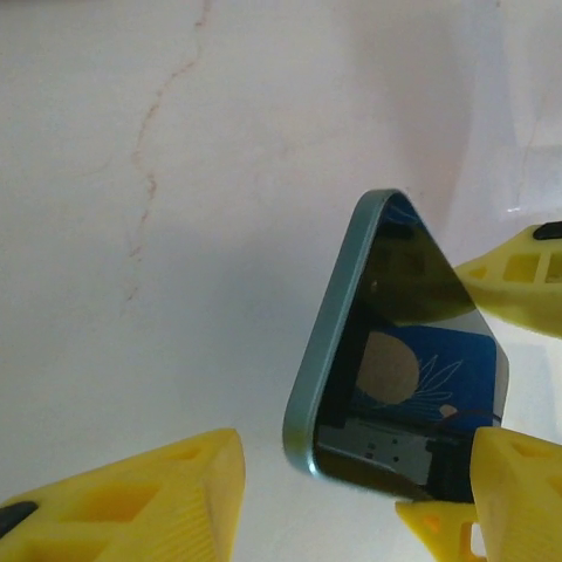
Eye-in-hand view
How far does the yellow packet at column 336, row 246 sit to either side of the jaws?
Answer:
not found
